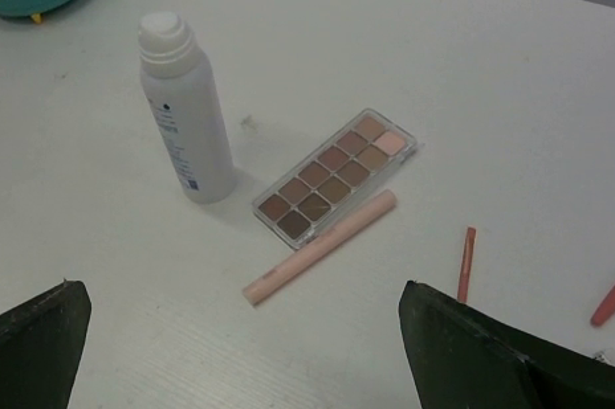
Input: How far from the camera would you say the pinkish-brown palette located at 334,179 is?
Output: 394 millimeters.
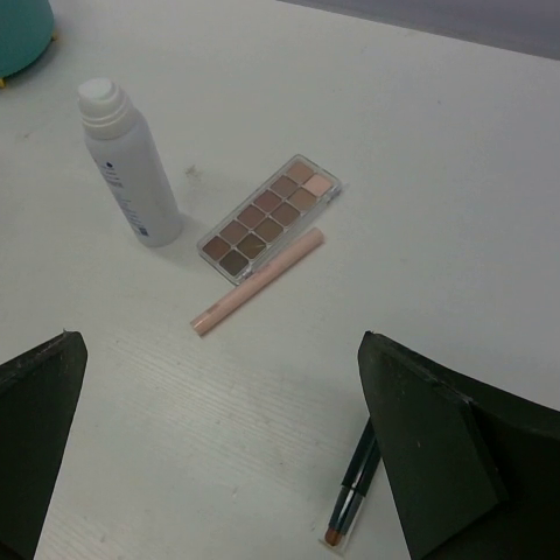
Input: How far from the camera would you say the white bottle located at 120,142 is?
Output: 290 millimeters.
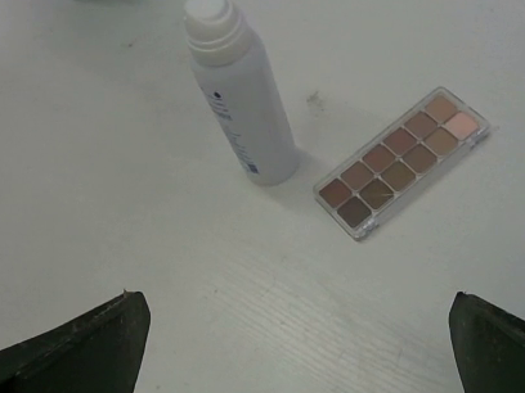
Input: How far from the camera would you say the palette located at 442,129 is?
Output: 374 millimeters.
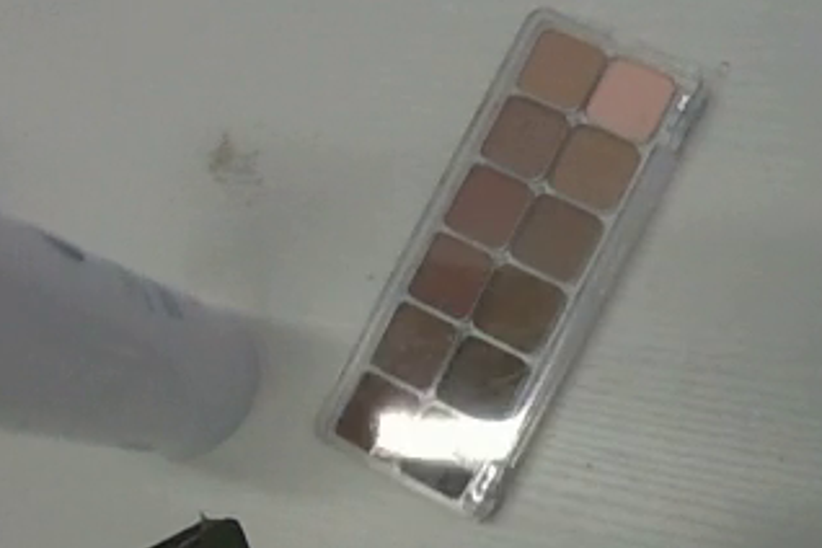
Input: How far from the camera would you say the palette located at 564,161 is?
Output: 268 millimeters.
